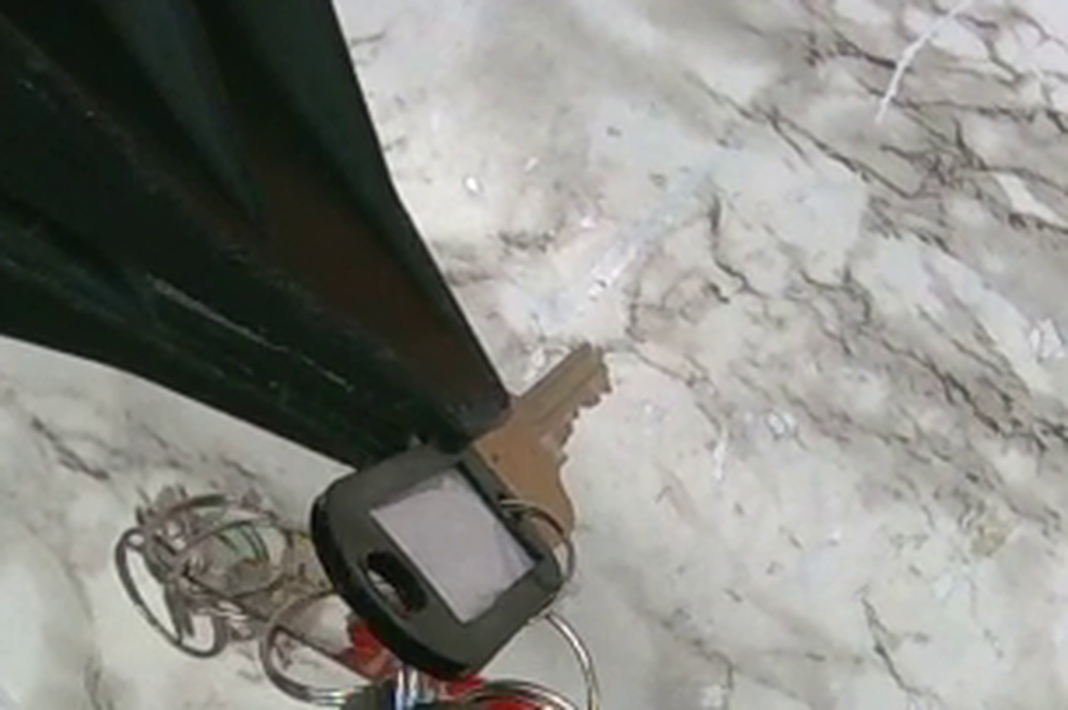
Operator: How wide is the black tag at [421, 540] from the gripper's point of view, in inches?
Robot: roughly 0.9 inches
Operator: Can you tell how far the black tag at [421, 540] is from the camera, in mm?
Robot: 149 millimetres from the camera.
